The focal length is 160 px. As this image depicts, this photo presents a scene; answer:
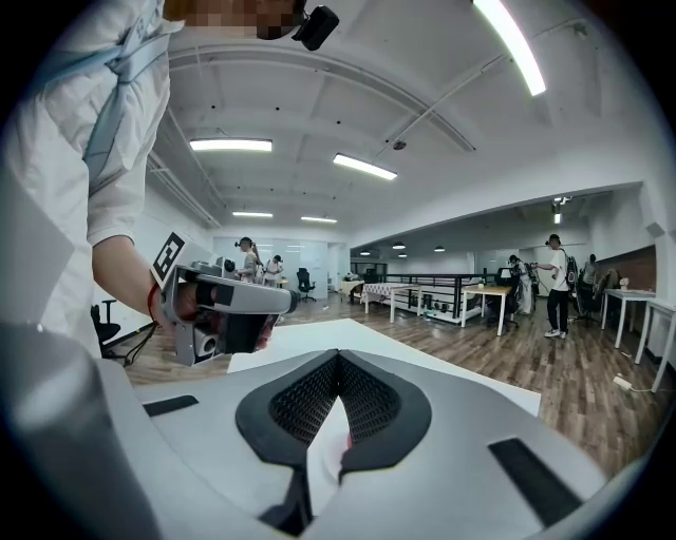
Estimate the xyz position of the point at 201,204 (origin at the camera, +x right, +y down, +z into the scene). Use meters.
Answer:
(-3.964, -1.942, 3.523)

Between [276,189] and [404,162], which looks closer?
[404,162]

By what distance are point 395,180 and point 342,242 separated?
10.250 feet

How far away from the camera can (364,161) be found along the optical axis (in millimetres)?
2288

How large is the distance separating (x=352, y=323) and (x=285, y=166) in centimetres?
410.6

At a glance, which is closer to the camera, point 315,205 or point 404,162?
point 404,162

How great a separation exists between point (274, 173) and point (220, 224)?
2.686 m

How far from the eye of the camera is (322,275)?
6.089m

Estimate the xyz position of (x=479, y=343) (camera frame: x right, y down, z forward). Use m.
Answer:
(2.048, 1.056, 1.743)

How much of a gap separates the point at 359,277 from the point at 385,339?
15.428 ft

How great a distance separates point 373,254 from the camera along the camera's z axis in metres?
6.096

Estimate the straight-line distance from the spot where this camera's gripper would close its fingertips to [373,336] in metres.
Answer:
0.640

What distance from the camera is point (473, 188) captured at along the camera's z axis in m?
2.275

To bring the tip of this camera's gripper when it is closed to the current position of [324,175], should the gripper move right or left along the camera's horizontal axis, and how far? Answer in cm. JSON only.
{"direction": "left", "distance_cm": 36.8}

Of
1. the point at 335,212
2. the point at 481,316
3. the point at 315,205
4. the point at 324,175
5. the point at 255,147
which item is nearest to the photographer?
the point at 255,147

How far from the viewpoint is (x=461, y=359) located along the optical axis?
4.815 feet

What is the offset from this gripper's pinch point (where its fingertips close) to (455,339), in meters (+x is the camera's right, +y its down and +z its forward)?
(1.856, 1.022, 1.950)

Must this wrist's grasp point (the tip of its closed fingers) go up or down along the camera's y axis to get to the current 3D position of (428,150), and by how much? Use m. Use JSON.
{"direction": "up", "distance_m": 2.575}

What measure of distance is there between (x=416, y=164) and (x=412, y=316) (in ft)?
11.959

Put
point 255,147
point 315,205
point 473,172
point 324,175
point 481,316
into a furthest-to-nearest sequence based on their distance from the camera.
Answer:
1. point 315,205
2. point 324,175
3. point 481,316
4. point 473,172
5. point 255,147

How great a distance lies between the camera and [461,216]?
8.661ft

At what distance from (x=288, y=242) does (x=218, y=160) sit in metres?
3.418

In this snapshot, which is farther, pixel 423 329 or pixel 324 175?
pixel 324 175

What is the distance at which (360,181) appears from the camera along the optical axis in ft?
13.804

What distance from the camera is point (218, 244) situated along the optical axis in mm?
4676

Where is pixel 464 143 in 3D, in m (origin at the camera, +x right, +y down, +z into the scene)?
(2.378, -2.417, 2.034)

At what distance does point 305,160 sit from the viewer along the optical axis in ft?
10.746
